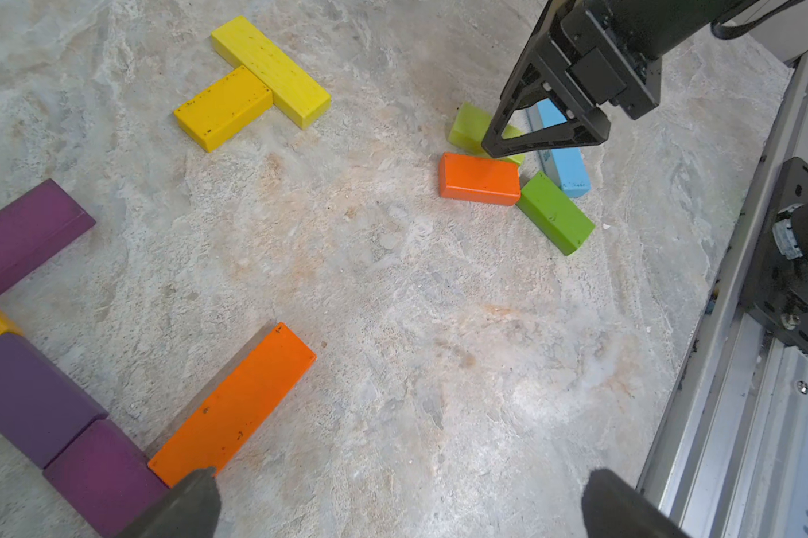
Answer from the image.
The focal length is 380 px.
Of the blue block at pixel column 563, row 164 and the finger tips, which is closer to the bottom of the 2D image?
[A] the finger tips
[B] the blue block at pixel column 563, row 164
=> A
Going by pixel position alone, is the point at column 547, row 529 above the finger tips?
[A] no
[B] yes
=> A
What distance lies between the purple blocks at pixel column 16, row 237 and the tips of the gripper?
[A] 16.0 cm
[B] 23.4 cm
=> B
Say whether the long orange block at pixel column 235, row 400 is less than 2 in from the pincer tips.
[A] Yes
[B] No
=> B
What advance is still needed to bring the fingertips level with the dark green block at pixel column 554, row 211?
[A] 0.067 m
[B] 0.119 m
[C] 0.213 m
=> C
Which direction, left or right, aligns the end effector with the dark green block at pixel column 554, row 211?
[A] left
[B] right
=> B
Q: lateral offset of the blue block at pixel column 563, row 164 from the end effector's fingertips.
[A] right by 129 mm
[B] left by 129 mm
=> A
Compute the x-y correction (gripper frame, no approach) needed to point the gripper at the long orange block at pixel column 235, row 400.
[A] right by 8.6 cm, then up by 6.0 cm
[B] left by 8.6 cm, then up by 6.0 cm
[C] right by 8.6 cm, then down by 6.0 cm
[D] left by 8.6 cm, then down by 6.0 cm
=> D
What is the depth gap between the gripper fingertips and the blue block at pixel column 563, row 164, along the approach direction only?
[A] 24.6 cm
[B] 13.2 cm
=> A
